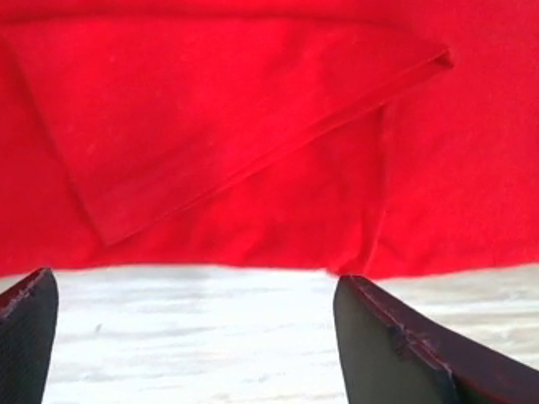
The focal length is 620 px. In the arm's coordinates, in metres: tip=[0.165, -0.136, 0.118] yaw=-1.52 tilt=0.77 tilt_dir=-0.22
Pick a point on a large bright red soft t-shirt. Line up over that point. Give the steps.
Large bright red soft t-shirt: at (376, 53)
Spot straight below the gripper: (137, 224)
Error right in the image: about 0.099 m
Error up in the image: about 0.069 m
Image right, in the arm's axes = (cos(yaw), sin(yaw)) = (cos(-1.52), sin(-1.52)) = (0.051, -0.999)
Image up, in the arm's axes = (-sin(yaw), cos(yaw)) = (0.999, 0.051)
Move = error right * image right + error up * image up = 0.099 * (0.051, -0.999) + 0.069 * (0.999, 0.051) = (0.074, -0.095) m
New position = tip + move = (0.165, -0.136) + (0.074, -0.095) = (0.239, -0.231) m
Distance to move = sqrt(0.074^2 + (-0.095)^2) = 0.120 m
Already lined up (within 0.02 m)? 0.120 >= 0.02, so no
